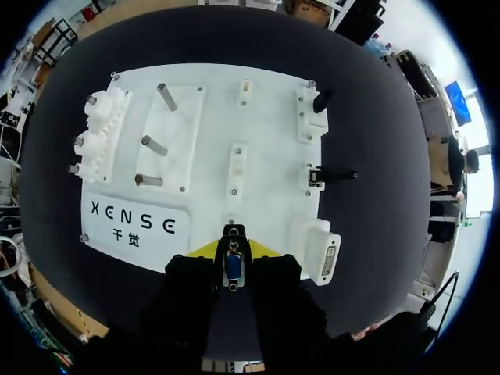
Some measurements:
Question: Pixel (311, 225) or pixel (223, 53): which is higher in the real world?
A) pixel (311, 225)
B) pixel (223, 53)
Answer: A) pixel (311, 225)

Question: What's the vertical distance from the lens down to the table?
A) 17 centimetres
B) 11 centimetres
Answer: A) 17 centimetres

